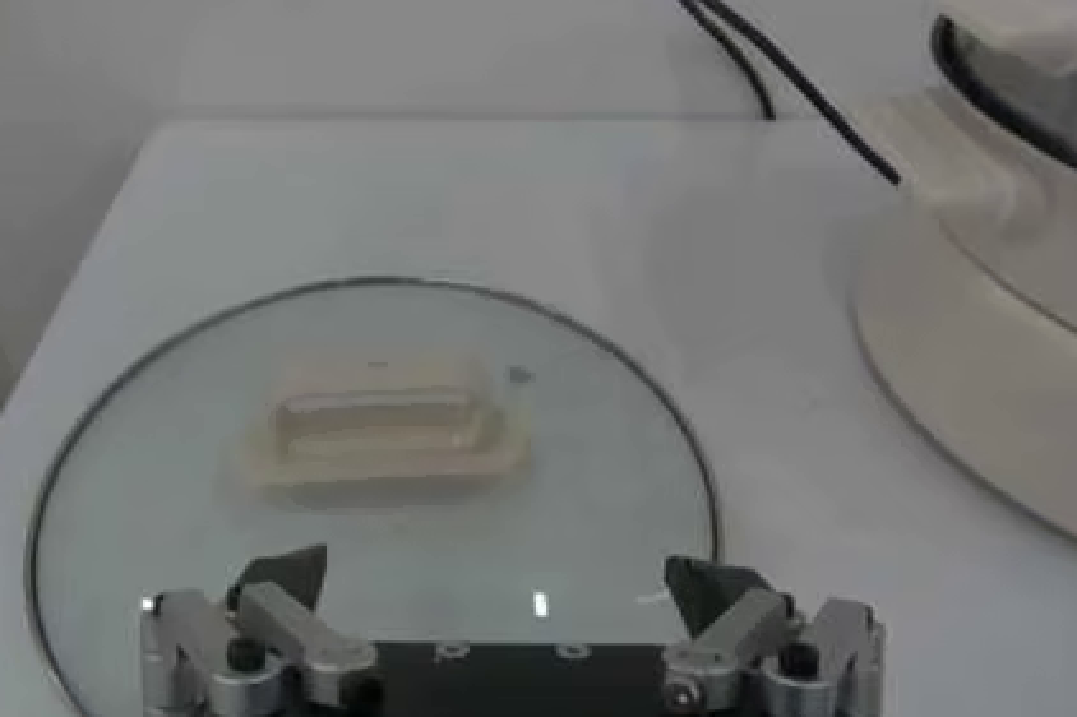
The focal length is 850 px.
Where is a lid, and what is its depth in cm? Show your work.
Location: (407, 422)
Edges: (27, 590), (676, 411)
Span in the image = sqrt((676 - 27)^2 + (590 - 411)^2) = 673 px
Physical span ≈ 27.0 cm
Distance from the camera = focal length * physical span / span in the image = 850 * 27.0 / 673 = 34.1 cm
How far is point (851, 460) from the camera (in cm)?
36.7
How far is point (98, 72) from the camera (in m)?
0.54
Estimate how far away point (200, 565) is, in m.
0.31
